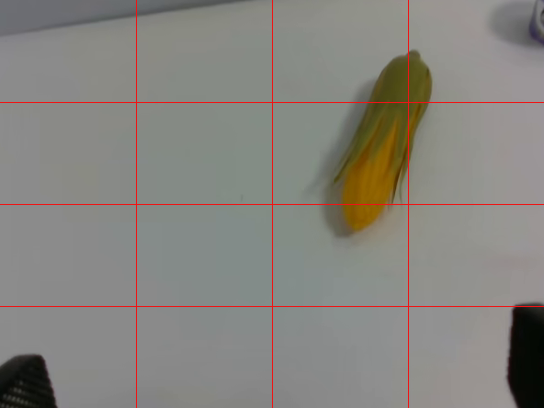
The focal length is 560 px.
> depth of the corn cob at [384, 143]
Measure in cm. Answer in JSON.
{"value_cm": 42.8}
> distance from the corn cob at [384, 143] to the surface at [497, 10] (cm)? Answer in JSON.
{"value_cm": 27.6}
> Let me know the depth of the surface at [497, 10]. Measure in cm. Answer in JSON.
{"value_cm": 59.6}
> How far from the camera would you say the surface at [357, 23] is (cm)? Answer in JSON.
{"value_cm": 60.8}
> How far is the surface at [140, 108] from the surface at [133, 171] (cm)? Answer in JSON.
{"value_cm": 8.4}
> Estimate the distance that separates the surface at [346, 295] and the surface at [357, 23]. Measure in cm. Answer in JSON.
{"value_cm": 33.4}
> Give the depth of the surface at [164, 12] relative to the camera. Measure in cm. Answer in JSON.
{"value_cm": 65.8}
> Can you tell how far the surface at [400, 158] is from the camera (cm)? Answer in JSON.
{"value_cm": 43.3}
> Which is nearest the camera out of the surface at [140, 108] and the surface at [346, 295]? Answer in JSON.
{"value": "surface at [346, 295]"}
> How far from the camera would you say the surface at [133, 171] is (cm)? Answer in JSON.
{"value_cm": 50.0}
